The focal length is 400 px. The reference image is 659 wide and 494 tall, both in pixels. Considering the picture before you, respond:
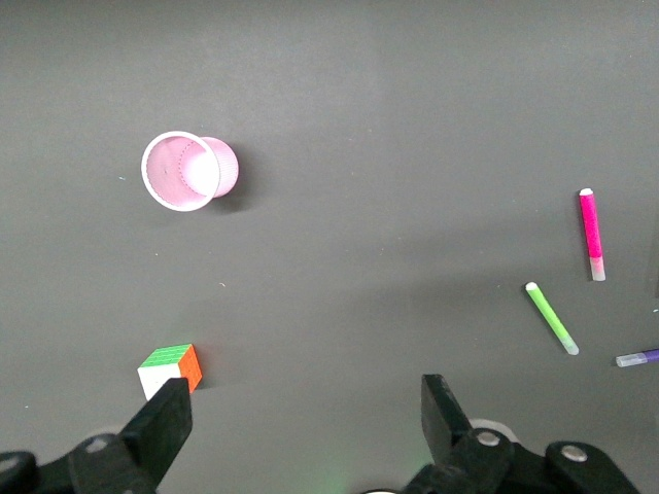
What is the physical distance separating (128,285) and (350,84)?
0.429 m

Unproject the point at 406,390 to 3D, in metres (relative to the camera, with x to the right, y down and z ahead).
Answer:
(0.114, 0.216, 0.617)

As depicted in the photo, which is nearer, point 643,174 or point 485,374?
point 643,174

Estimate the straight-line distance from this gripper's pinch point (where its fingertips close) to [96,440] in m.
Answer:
0.080

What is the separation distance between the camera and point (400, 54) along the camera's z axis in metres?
0.499

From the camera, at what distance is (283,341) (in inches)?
23.81

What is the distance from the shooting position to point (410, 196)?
54.2 centimetres

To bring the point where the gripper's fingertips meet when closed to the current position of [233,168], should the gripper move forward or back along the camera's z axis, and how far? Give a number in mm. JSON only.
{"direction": "forward", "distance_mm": 356}

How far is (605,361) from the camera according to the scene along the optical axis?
59.1 centimetres

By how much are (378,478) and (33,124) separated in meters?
0.743

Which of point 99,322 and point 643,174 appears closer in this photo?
point 643,174

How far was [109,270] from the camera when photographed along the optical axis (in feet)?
1.926

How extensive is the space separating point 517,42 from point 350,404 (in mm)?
557

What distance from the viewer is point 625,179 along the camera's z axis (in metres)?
0.525

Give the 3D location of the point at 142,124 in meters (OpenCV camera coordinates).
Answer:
(-0.256, -0.171, 0.533)

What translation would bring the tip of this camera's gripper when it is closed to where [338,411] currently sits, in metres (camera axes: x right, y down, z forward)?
(0.019, 0.191, 0.467)

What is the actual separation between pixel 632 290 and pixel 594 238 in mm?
105

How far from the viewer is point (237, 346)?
24.01 inches

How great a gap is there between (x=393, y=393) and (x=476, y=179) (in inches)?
13.51

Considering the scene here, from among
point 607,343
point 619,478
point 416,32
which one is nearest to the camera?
point 619,478

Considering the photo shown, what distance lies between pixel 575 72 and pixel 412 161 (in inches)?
8.91

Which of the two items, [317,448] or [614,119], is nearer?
[614,119]

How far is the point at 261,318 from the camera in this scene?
0.597 m

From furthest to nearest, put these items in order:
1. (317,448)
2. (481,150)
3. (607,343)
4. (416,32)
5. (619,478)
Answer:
(317,448)
(607,343)
(481,150)
(416,32)
(619,478)

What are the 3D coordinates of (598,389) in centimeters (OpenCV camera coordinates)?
(40.6, 21.1, 60.3)

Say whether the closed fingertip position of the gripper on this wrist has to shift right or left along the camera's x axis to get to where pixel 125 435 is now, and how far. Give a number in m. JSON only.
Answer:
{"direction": "left", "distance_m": 0.051}

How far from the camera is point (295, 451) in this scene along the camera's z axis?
65.4 centimetres
